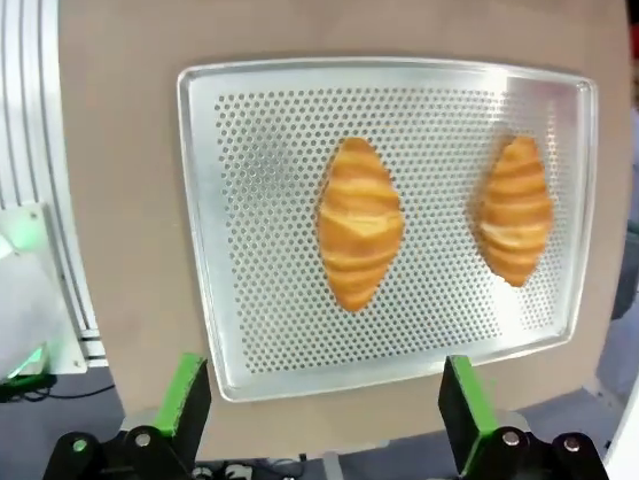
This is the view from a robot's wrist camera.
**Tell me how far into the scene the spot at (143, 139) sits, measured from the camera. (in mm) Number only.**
320

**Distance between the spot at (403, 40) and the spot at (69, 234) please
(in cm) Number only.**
44.3

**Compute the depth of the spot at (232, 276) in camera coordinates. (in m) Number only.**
0.361

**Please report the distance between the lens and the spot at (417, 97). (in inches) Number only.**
13.4

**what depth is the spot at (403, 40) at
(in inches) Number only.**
12.9

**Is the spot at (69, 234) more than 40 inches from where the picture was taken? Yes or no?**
no

